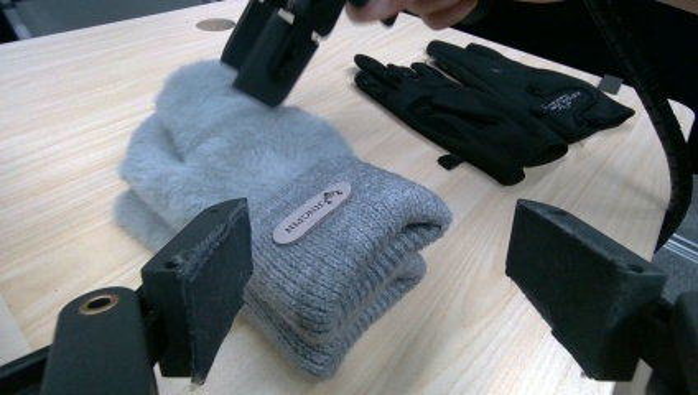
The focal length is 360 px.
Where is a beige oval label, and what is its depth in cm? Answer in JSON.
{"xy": [311, 213], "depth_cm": 14.3}
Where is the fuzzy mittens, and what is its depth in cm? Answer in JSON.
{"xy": [246, 165], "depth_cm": 17.1}
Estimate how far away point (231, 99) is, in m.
0.19
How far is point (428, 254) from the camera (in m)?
0.22
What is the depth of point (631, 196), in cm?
26.6
